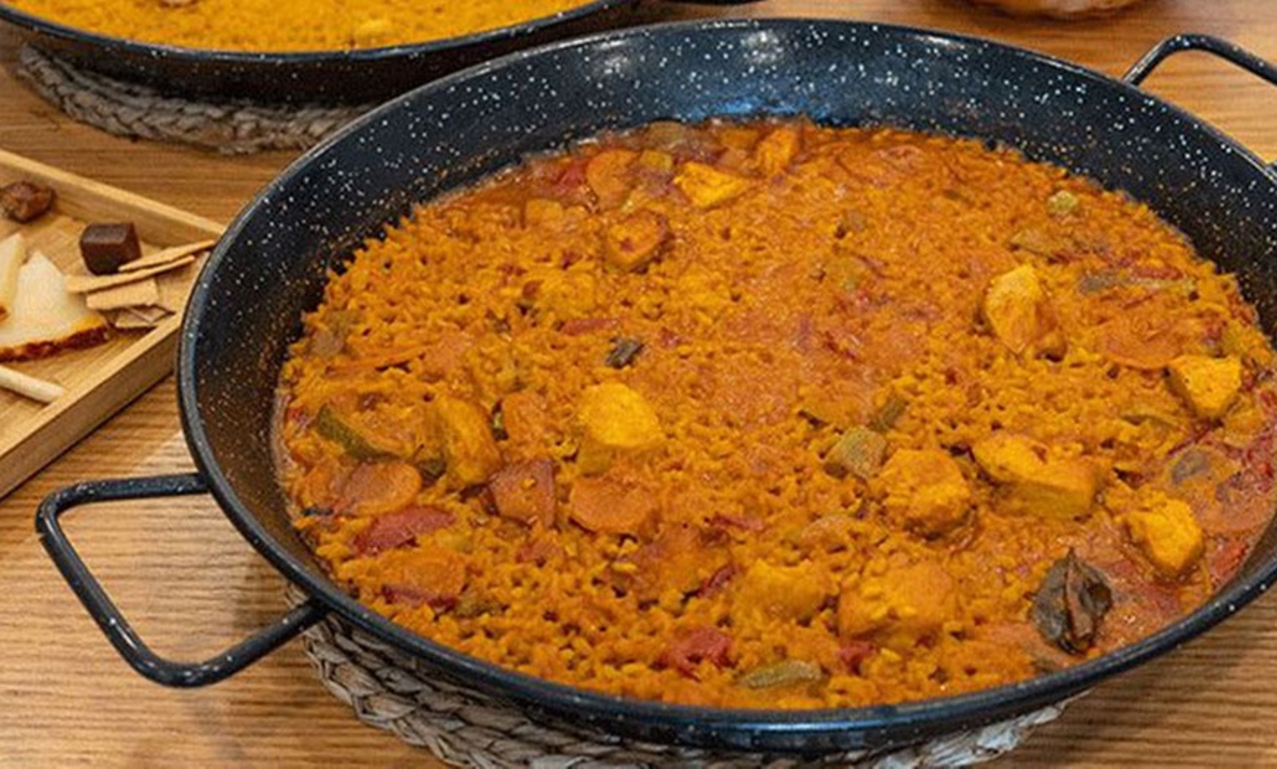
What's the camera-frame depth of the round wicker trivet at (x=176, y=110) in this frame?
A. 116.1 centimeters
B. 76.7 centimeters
A
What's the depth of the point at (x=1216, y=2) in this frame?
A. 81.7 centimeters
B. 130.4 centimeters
B
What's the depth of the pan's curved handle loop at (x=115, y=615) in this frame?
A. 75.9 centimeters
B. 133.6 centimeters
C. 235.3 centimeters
A
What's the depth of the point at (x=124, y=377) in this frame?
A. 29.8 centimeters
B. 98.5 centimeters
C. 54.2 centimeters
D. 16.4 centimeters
B
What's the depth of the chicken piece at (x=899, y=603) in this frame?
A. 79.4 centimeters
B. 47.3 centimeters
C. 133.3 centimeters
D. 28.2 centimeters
A
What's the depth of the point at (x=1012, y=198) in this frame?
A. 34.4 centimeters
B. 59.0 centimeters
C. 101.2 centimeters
C
